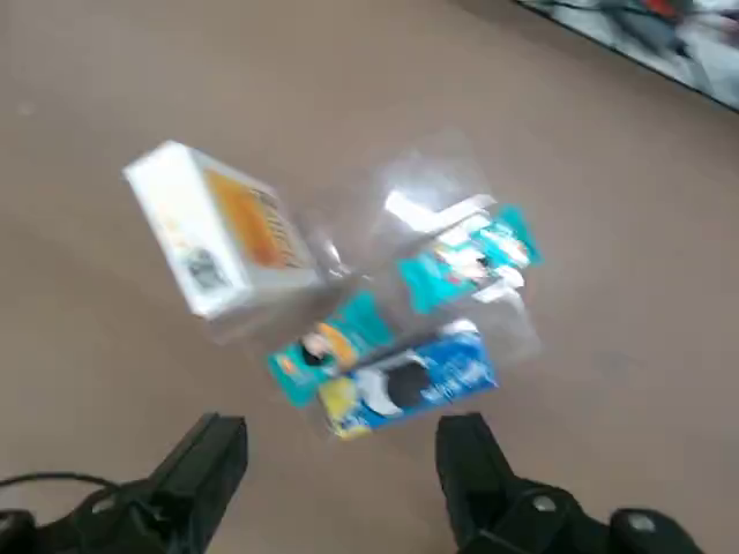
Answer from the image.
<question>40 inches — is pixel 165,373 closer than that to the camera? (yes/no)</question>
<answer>Yes.</answer>
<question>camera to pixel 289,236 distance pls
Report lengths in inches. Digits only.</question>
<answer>15</answer>
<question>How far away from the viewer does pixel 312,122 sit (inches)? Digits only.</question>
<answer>22</answer>
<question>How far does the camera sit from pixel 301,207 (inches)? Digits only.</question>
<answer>22</answer>
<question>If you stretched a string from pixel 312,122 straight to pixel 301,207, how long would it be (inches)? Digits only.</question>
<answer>4</answer>
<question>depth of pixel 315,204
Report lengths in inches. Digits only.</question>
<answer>22</answer>
